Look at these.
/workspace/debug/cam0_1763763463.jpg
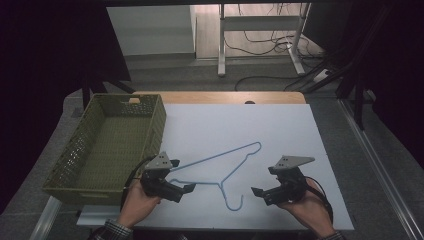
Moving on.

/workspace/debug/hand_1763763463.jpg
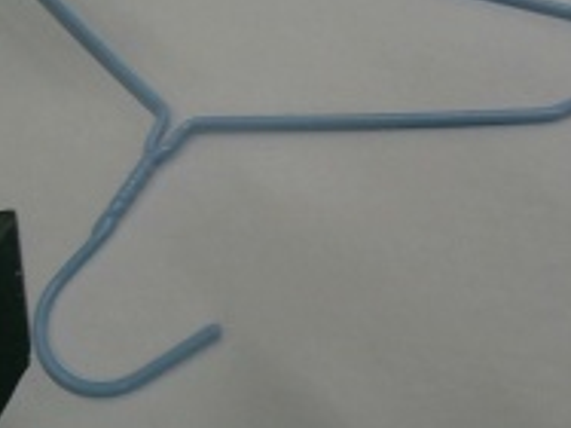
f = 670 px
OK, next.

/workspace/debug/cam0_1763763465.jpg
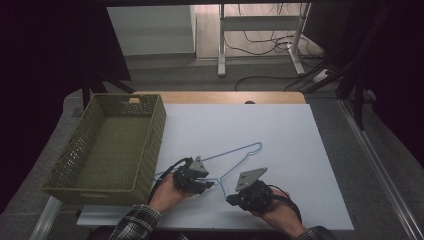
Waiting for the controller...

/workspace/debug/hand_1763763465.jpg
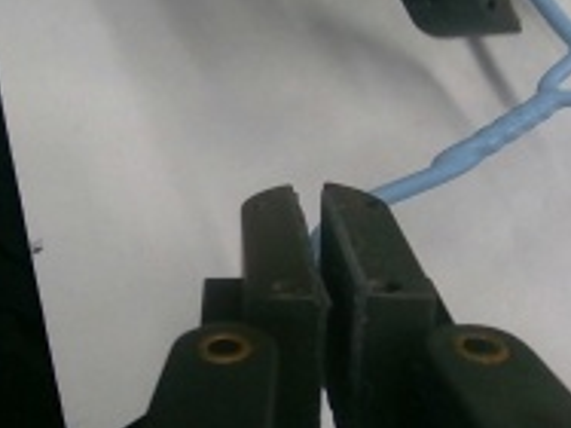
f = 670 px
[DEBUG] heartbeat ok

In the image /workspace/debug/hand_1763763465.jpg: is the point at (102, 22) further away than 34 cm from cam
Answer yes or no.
No.
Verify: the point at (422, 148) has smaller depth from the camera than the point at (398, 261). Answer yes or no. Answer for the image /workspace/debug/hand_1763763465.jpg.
No.
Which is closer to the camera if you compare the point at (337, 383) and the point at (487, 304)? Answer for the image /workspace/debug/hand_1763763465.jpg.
The point at (337, 383).
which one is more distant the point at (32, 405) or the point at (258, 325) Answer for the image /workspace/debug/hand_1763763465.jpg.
The point at (32, 405).
